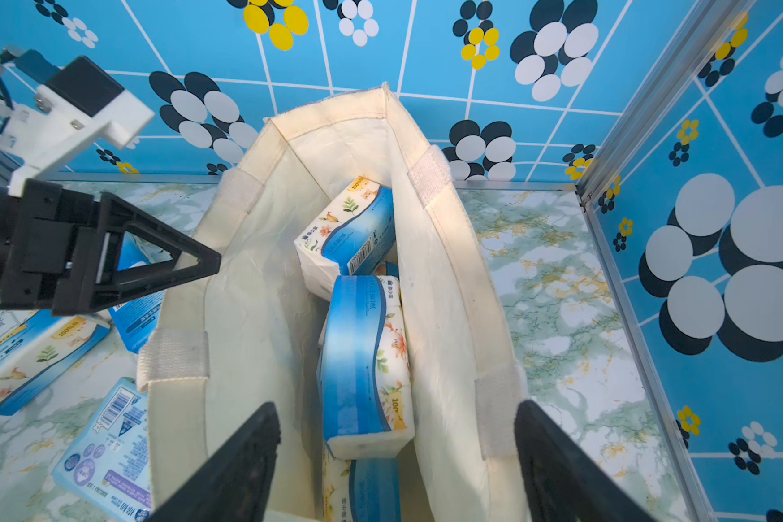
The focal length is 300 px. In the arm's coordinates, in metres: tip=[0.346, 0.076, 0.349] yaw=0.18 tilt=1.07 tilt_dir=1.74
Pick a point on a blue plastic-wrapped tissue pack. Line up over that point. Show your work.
Blue plastic-wrapped tissue pack: pixel (102, 468)
Going straight down, the gripper lands at: (387, 450)
Gap right in the image ≈ -0.295 m
Gap up in the image ≈ -0.013 m
Image right, in the arm's axes = (cos(yaw), sin(yaw)) = (cos(0.18), sin(0.18)) = (0.984, 0.179)
Image up, in the arm's axes = (-sin(yaw), cos(yaw)) = (-0.179, 0.984)
Move = gap right · image right + gap up · image up = -0.295 · (0.984, 0.179) + (-0.013) · (-0.179, 0.984) = (-0.288, -0.066) m
New position = tip + move = (0.346, 0.076) + (-0.288, -0.066) = (0.058, 0.010) m
Length of the move = √((-0.288)² + (-0.066)²) = 0.295 m
Lined up before moving (within 0.02 m)? 0.295 ≥ 0.02, so no
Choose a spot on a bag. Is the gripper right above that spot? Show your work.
Bag: pixel (231, 352)
Going straight down, the gripper lands at: (387, 450)
Gap right in the image ≈ -0.124 m
Gap up in the image ≈ 0.057 m
Image right, in the arm's axes = (cos(yaw), sin(yaw)) = (cos(0.18), sin(0.18)) = (0.984, 0.179)
Image up, in the arm's axes = (-sin(yaw), cos(yaw)) = (-0.179, 0.984)
Move = gap right · image right + gap up · image up = -0.124 · (0.984, 0.179) + 0.057 · (-0.179, 0.984) = (-0.132, 0.034) m
New position = tip + move = (0.346, 0.076) + (-0.132, 0.034) = (0.214, 0.110) m
Length of the move = √((-0.132)² + 0.034²) = 0.136 m
Lined up (within 0.02 m)? 0.136 ≥ 0.02, so no
